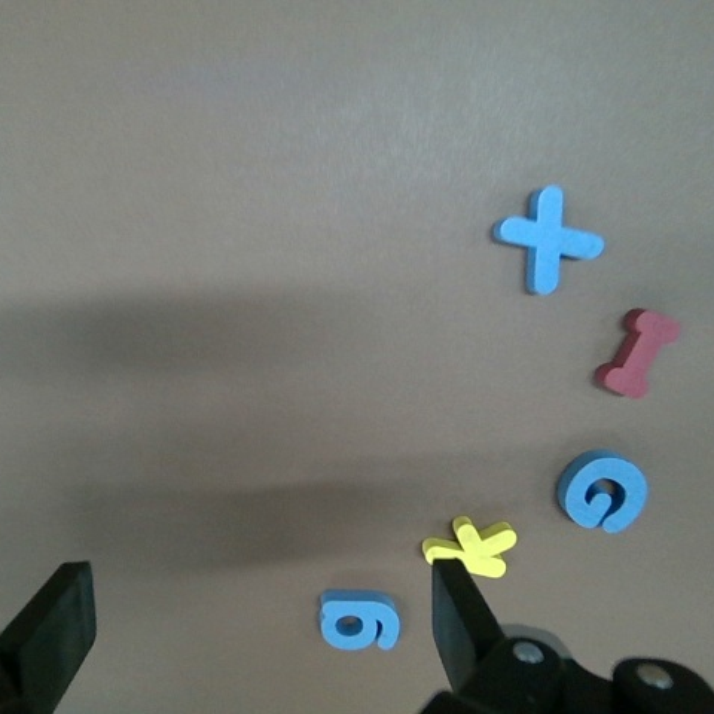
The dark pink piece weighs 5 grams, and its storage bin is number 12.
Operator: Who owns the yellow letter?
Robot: Can't tell from the photo.
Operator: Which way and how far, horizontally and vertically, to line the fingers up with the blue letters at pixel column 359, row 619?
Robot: Right by 36 millimeters and down by 61 millimeters.
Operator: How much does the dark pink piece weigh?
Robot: The dark pink piece weighs 5 grams.
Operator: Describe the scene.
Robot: Several colorful letter-like pieces lie scattered on a plain grey-brown surface, mostly toward the right. Three are blue, one is yellow and one is dark pink. Black gripper fingers reach in from the bottom corners, and soft shadows fall across the left side.
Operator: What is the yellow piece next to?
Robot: The yellow piece is right next to the tip of a black gripper finger.
